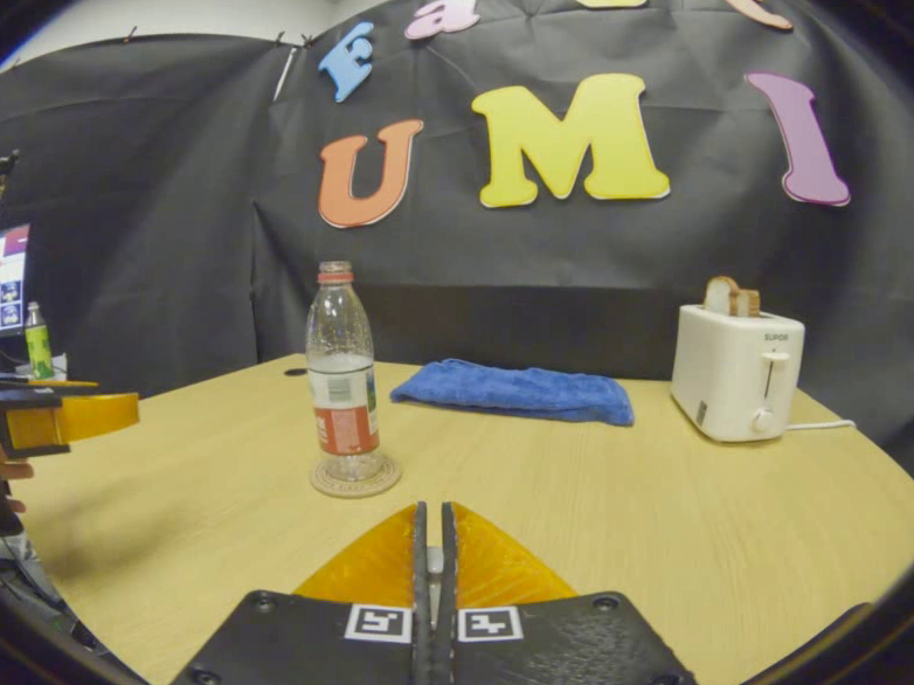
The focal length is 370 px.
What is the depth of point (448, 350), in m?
0.773
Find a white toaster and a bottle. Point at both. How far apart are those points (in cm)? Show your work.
White toaster: pixel (735, 371), depth: about 32.0 cm
Bottle: pixel (340, 344), depth: about 29.6 cm
Offset across the image: about 41.2 cm
Depth offset = 32.0 - 29.6 = 2.4 cm
Distance = sqrt(offset across the image^2 + depth offset^2) = sqrt(41.2^2 + 2.4^2) = 41.3 cm
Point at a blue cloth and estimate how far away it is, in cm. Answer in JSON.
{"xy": [544, 394], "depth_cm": 52.7}
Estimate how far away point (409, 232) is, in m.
0.777
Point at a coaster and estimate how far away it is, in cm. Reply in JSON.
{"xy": [336, 488], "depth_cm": 31.0}
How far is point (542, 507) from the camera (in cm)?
28.1
